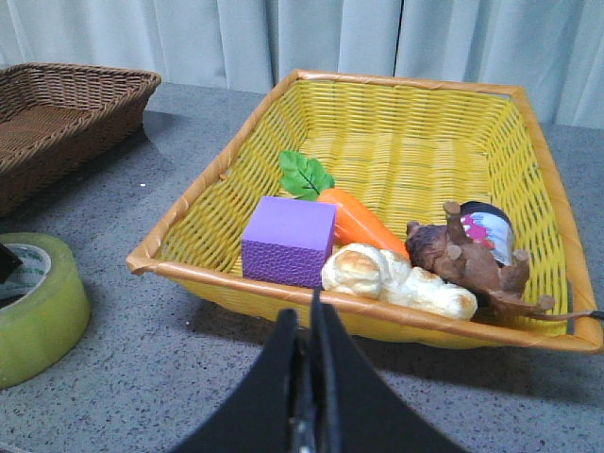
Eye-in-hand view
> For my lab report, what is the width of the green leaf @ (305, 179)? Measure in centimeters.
About 4.2 centimeters, judging by the image.
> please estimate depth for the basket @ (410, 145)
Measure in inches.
The camera is 22.9 inches from the basket @ (410, 145).
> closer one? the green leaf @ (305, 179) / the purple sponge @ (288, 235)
That's the purple sponge.
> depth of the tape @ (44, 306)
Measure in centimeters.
Roughly 30.2 centimeters.
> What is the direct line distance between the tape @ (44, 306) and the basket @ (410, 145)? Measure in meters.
Best guess: 0.437 meters.
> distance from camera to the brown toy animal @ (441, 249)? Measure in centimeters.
Maybe 31.2 centimeters.
